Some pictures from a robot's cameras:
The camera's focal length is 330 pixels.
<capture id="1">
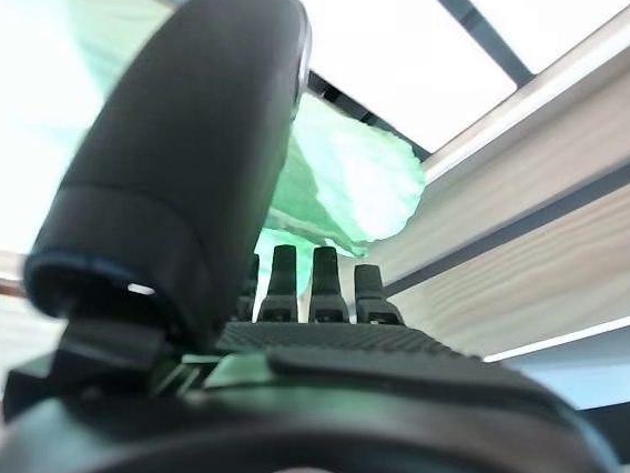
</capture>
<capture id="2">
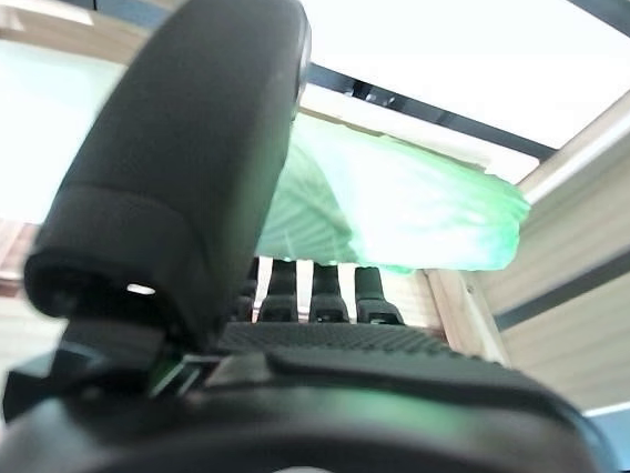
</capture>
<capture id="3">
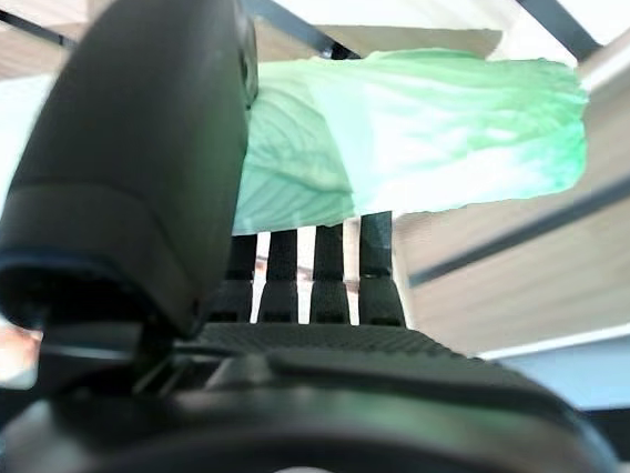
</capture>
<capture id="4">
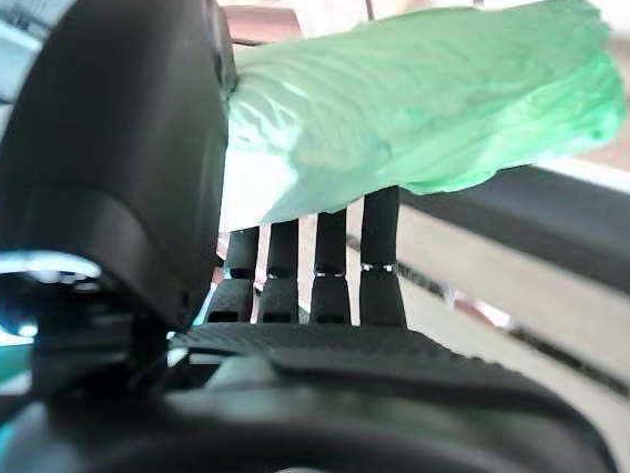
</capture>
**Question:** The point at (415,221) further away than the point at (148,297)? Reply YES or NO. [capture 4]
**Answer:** YES

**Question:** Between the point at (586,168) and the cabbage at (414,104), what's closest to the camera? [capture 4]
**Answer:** cabbage at (414,104)

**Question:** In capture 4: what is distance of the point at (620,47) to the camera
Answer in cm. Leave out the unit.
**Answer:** 26

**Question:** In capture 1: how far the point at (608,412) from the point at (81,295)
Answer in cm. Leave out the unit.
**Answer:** 26

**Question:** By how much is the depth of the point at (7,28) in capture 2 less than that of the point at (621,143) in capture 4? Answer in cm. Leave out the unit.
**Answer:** 11

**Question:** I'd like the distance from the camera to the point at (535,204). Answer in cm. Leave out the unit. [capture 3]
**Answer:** 22

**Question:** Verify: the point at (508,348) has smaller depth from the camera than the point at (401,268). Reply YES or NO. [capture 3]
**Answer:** YES

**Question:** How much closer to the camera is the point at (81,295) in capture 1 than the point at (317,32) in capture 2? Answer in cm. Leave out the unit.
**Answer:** 10

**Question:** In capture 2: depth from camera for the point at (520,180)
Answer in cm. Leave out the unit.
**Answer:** 24

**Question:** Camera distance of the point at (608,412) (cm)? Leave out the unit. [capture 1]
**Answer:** 20

